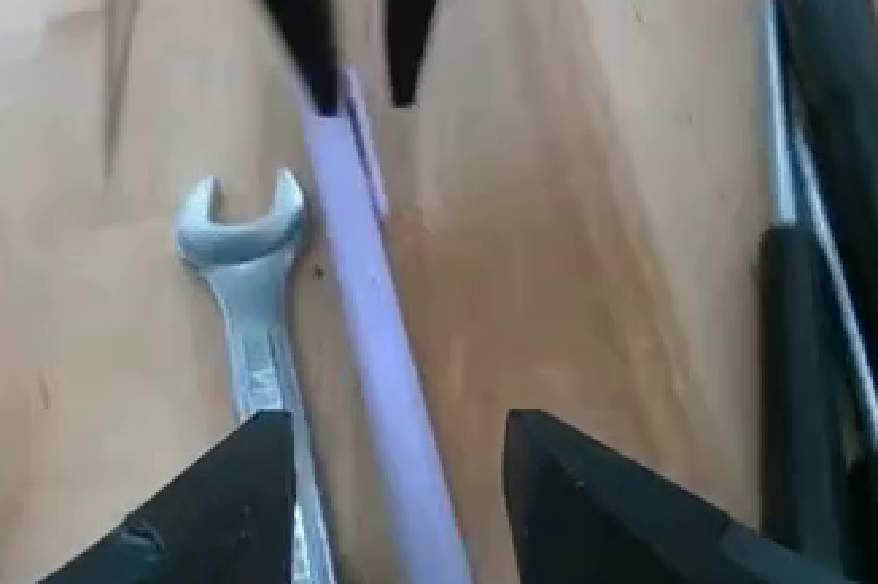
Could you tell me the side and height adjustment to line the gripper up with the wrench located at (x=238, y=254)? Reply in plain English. 0.028 m left and 0.009 m up should do it.
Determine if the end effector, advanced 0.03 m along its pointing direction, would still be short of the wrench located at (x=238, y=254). yes
